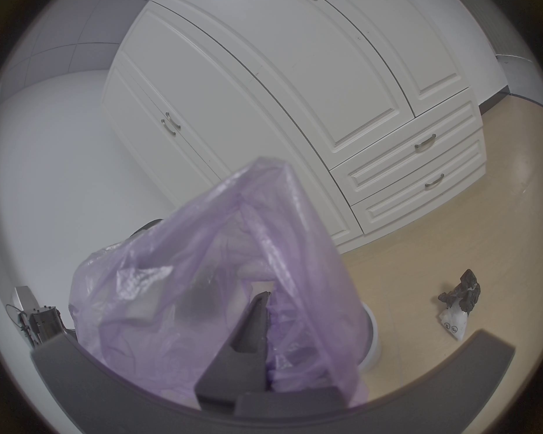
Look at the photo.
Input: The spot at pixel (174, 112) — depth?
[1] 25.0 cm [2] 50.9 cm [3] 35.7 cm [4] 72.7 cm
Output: [2]
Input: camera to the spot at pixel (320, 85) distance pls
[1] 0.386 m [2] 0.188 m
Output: [1]
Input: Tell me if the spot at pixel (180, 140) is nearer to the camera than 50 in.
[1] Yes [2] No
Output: [1]
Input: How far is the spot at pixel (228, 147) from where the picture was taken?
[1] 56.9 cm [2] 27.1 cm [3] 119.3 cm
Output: [1]
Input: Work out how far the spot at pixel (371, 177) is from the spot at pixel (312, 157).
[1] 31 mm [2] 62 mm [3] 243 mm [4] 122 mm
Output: [3]
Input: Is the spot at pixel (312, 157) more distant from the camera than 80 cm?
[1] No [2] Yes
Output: [1]
